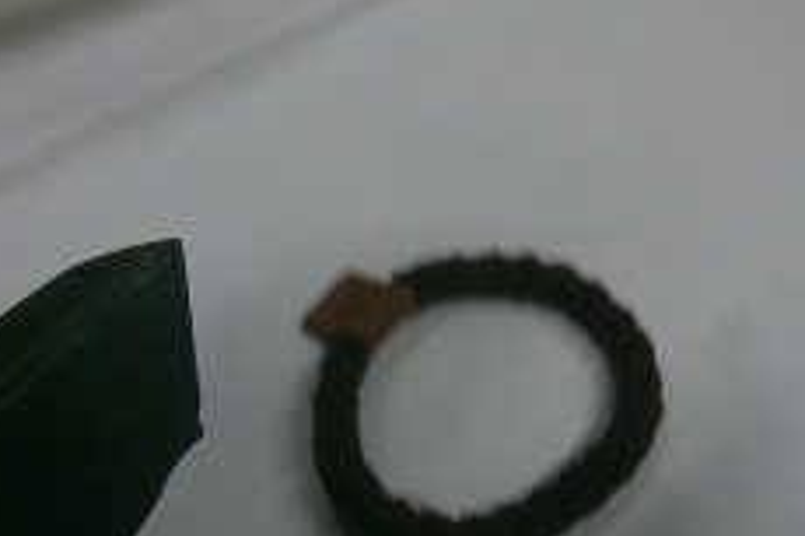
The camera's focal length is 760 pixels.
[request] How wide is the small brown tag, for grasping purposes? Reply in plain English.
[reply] I'd estimate 1.6 centimetres.
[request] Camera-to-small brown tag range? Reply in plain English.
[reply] Roughly 14.8 centimetres from the viewpoint.
